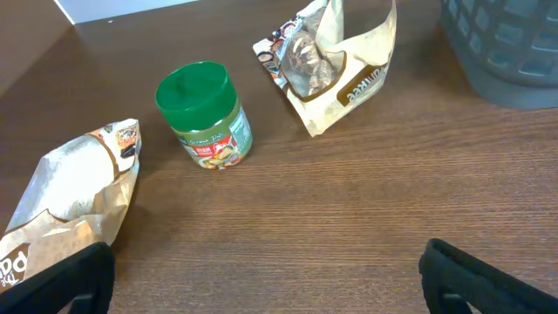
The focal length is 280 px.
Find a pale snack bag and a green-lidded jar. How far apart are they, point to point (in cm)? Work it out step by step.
Pale snack bag: at (328, 70), depth ≈ 29.4 cm
Green-lidded jar: at (196, 99), depth ≈ 22.8 cm
Difference across the image ≈ 12.6 cm
Depth difference = 29.4 - 22.8 = 6.6 cm
Total distance = √(difference across the image² + depth difference²) = √(12.6² + 6.6²) = 14.2 cm
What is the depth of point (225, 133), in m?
0.249
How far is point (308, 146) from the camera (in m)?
0.283
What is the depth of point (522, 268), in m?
0.185
